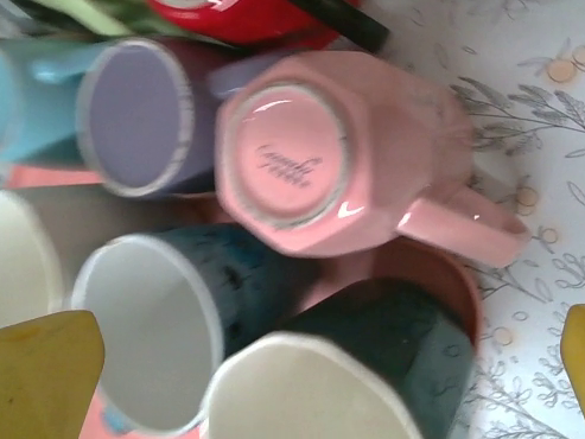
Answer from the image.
closer to camera (the light blue mug at (16,113) vs the pink mug at (344,153)): the pink mug
depth to the handle at (469,226): 16.2 centimeters
gripper opening for the handle at (469,226): 2.3 centimeters
